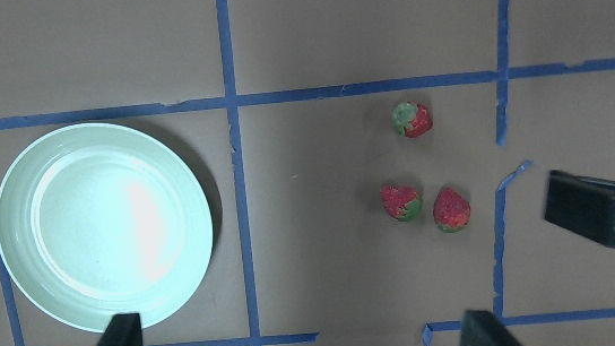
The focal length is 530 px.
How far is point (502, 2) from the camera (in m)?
0.447
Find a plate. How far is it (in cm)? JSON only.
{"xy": [103, 225], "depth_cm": 49.4}
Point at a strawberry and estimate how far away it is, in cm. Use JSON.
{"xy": [403, 200], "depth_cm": 46.3}
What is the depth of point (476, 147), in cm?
47.7
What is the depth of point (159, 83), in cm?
46.9
